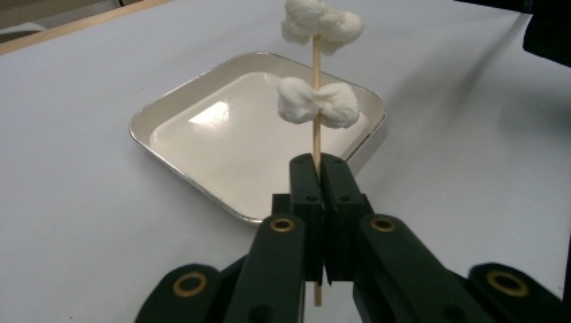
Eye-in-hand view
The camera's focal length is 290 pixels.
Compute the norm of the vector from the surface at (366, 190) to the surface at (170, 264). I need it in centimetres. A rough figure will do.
13 cm
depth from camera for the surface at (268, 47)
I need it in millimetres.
329 mm
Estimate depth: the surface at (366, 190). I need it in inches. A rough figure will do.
8 in
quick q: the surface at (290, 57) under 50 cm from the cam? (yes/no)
Yes
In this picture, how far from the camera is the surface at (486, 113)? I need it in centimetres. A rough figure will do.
25 cm
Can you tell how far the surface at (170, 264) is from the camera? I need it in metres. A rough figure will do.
0.16 m
